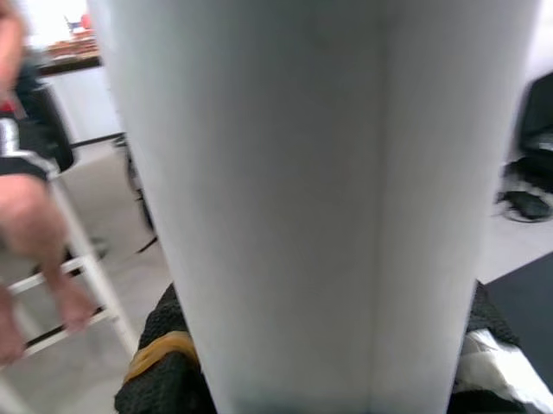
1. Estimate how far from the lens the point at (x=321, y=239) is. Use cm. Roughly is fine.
6 cm
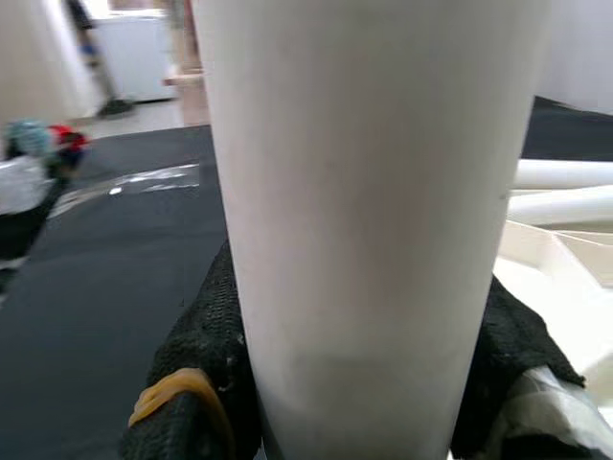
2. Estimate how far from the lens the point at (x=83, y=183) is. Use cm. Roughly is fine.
47 cm
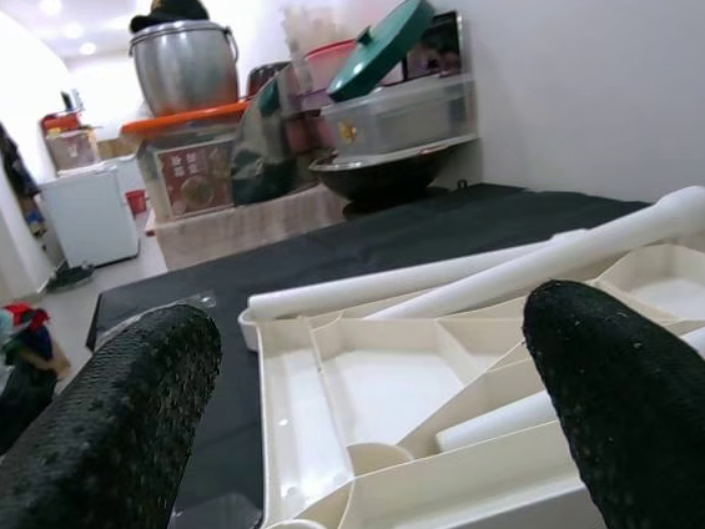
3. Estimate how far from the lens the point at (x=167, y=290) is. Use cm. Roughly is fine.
80 cm
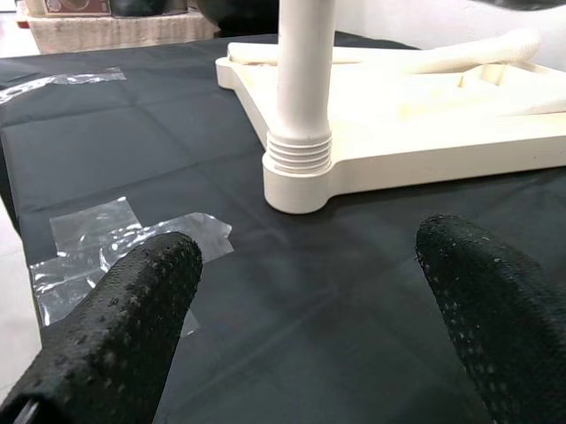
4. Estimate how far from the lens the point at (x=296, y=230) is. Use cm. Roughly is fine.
25 cm
